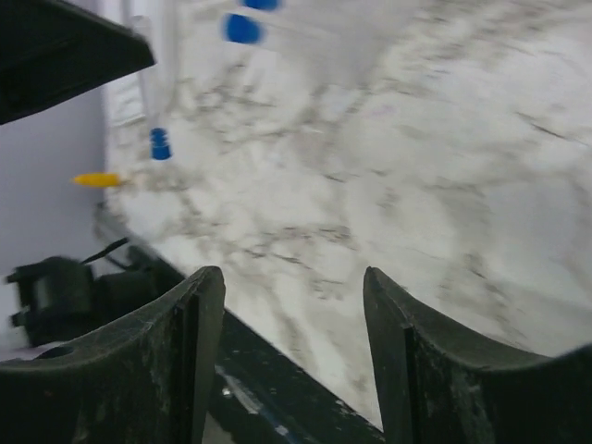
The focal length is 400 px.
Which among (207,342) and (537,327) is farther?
(537,327)

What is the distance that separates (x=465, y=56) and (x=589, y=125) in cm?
6.6

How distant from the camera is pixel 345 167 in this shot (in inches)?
10.16

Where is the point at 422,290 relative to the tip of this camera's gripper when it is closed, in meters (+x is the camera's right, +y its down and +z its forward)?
(0.071, 0.018, 0.070)

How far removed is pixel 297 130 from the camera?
29.2cm

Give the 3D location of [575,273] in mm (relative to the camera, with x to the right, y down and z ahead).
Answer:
(117, 21, 162)

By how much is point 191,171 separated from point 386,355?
0.359 m

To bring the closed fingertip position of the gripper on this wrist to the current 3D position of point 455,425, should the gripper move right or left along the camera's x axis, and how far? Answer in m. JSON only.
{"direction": "right", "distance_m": 0.025}

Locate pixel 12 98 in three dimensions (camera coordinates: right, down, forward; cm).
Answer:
(-14.4, -6.3, 20.6)

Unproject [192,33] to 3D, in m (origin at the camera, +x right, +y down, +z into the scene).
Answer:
(-0.104, -0.191, 0.407)

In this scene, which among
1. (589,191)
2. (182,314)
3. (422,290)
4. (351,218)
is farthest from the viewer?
(351,218)

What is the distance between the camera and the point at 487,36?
184mm

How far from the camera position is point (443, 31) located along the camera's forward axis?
20.1 centimetres

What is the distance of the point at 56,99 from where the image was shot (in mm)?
216

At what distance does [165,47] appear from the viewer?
17.49 inches

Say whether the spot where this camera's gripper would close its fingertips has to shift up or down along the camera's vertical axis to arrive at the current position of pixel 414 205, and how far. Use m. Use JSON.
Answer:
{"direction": "up", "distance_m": 0.029}

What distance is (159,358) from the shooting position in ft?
0.282

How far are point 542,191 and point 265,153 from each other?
208 mm

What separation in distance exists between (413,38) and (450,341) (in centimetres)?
18.7

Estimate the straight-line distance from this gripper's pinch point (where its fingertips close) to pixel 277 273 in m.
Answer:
0.174

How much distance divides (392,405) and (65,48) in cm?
22.6

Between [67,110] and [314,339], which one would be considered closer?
[314,339]

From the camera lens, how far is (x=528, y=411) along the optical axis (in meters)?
0.043

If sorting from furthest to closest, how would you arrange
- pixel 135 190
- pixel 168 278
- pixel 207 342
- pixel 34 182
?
pixel 34 182 → pixel 135 190 → pixel 168 278 → pixel 207 342

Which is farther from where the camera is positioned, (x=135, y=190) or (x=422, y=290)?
(x=135, y=190)

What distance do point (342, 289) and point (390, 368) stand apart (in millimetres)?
169

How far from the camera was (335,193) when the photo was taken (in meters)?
0.267
